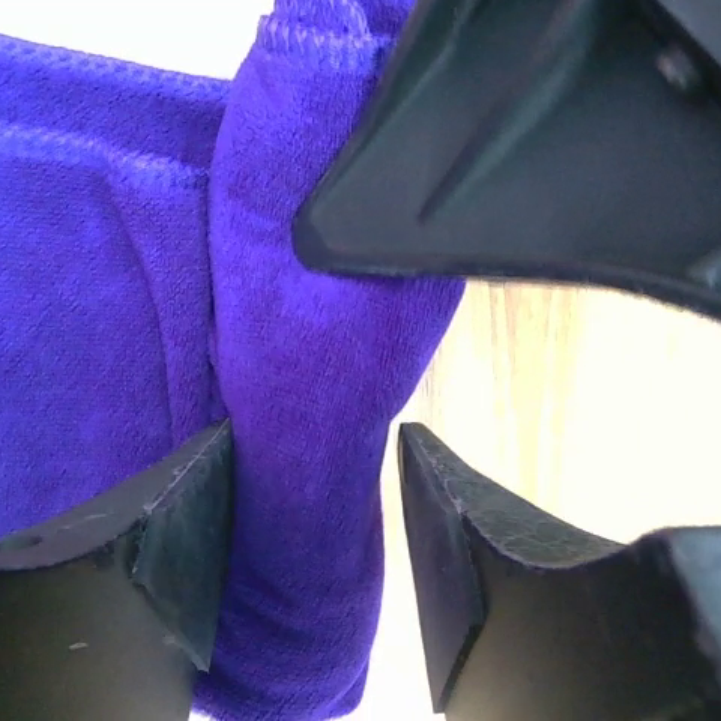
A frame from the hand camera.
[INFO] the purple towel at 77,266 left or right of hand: Left
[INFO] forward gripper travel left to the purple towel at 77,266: 24 millimetres
